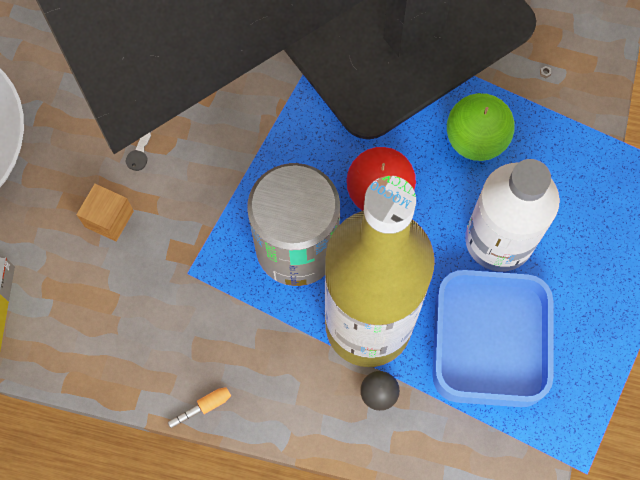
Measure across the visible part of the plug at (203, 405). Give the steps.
True size ≈ 5.6 cm
Edge pixels: (169, 425), (228, 391)
Size in pixels = √((228 − 169)² + (425 − 391)²) = 68 px
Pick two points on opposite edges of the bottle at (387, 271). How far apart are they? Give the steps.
True size ≈ 7.3 cm
Edge pixels: (325, 271), (432, 271)
Size in pixels = 432 − 325 = 107 px
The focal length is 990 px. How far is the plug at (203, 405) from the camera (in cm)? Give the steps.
Depth = focal length × true size ÷ size in pixels = 990 × 5.6 ÷ 68 = 81.5 cm
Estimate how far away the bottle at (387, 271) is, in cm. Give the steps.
Depth = focal length × true size ÷ size in pixels = 990 × 7.3 ÷ 107 = 67.5 cm
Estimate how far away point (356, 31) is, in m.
0.950
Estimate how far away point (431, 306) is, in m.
0.872
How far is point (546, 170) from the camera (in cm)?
75.7
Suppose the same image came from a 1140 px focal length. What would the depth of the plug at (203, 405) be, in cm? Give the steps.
Depth = focal length × true size ÷ size in pixels = 1140 × 5.6 ÷ 68 = 93.9 cm
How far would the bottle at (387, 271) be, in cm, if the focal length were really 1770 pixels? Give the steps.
Depth = focal length × true size ÷ size in pixels = 1770 × 7.3 ÷ 107 = 120.8 cm
